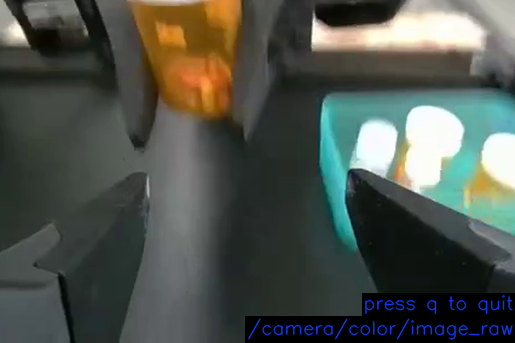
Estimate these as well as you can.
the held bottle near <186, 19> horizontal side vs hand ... left
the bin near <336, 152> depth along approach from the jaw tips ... 19.9 cm
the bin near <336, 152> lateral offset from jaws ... right by 8.5 cm
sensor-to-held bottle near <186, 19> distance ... 12.1 cm
